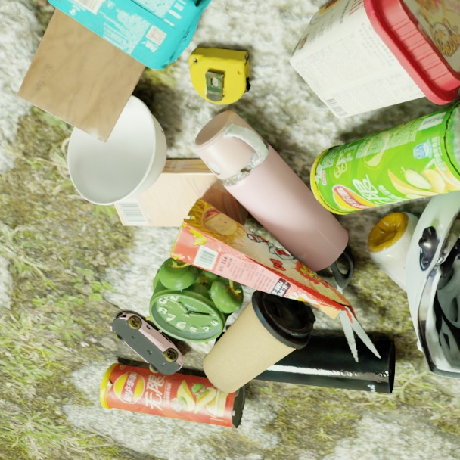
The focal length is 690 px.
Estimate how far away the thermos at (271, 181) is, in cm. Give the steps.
Edge pixels: (206, 123), (337, 260)
True size across the view ≈ 20.0 cm
Size in the image = √((337 - 206)² + (260 - 123)²) = 190 px
Distance = focal length × true size / size in the image = 690 × 20.0 / 190 = 72.6 cm
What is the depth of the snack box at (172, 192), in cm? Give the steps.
Edge pixels: (115, 209), (245, 210)
True size across the view ≈ 15.0 cm
Size in the image = √((245 - 115)² + (210 - 209)²) = 130 px
Distance = focal length × true size / size in the image = 690 × 15.0 / 130 = 79.6 cm
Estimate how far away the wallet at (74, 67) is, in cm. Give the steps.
Edge pixels: (36, 52), (127, 101)
True size across the view ≈ 10.2 cm
Size in the image = √((127 - 36)² + (101 - 52)²) = 103 px
Distance = focal length × true size / size in the image = 690 × 10.2 / 103 = 68.3 cm
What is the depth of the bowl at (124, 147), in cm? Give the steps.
Edge pixels: (70, 179), (162, 128)
True size across the view ≈ 11.2 cm
Size in the image = √((162 - 70)² + (179 - 128)²) = 105 px
Distance = focal length × true size / size in the image = 690 × 11.2 / 105 = 73.6 cm
